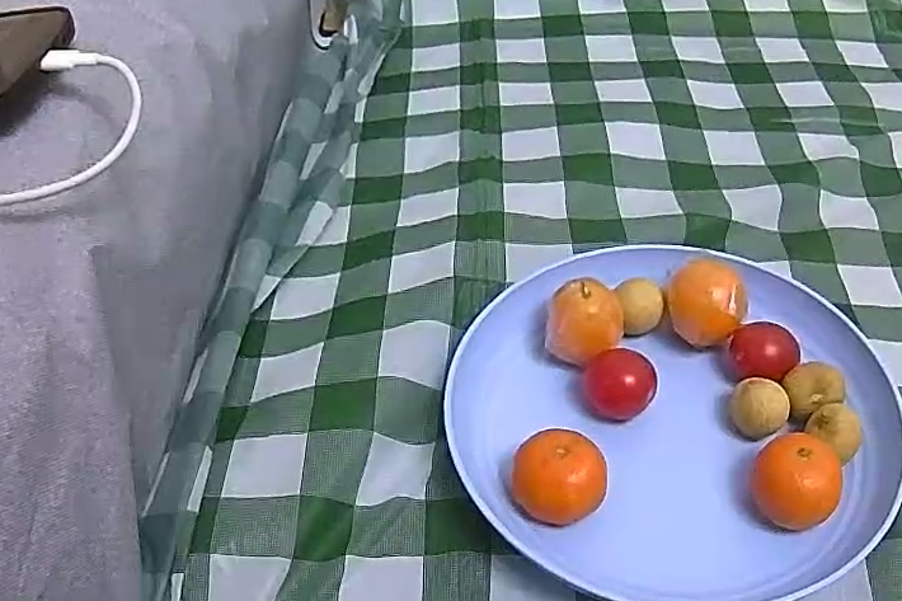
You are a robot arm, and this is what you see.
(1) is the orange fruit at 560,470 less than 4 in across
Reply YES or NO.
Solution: YES
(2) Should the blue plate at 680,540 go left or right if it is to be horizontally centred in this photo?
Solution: left
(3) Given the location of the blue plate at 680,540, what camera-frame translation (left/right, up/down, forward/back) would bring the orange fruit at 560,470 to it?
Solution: 1.9 in right; 1.1 in down; 0.1 in forward
